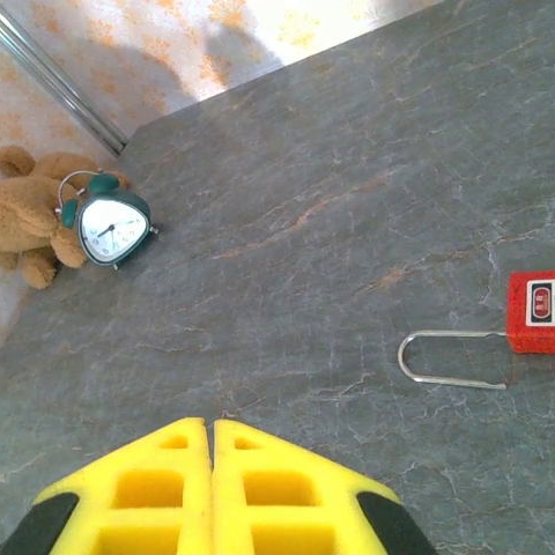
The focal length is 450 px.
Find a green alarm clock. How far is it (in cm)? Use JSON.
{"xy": [113, 219], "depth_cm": 52.2}
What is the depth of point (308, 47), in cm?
56.6
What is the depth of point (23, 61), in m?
0.743
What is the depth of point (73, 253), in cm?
60.7
